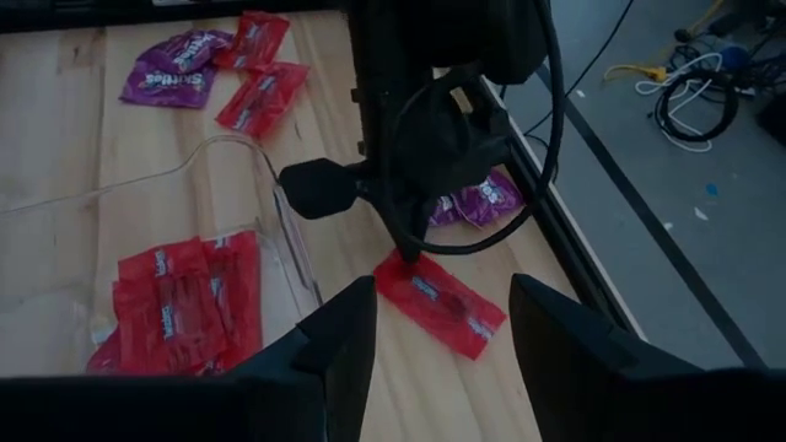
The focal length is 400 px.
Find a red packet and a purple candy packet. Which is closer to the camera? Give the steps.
Red packet: at (430, 295), depth ≈ 33.7 cm
Purple candy packet: at (181, 54), depth ≈ 43.5 cm
Comparison: 33.7 < 43.5
Closer to the camera: red packet
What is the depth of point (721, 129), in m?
1.720
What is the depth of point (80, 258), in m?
0.321
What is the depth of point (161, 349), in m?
0.262
